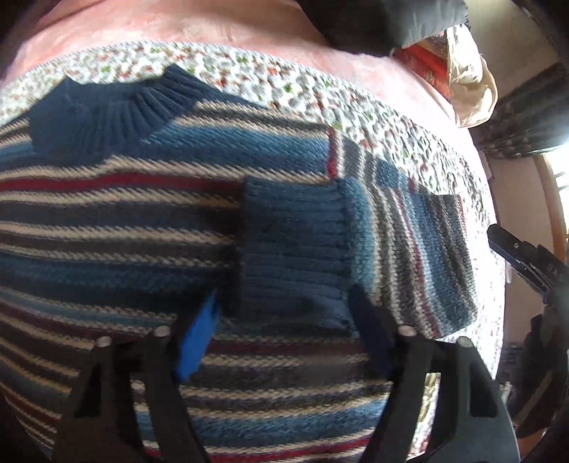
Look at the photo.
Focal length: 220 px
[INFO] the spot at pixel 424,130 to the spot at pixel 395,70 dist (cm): 17.9
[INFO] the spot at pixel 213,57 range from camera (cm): 16.2
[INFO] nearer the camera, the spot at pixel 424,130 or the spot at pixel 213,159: spot at pixel 213,159
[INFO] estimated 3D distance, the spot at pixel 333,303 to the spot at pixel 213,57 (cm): 25.2
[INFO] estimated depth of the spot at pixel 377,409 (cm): 13.0
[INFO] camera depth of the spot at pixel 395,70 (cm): 30.8
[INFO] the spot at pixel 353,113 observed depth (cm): 20.6
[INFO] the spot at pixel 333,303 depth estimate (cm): 12.4
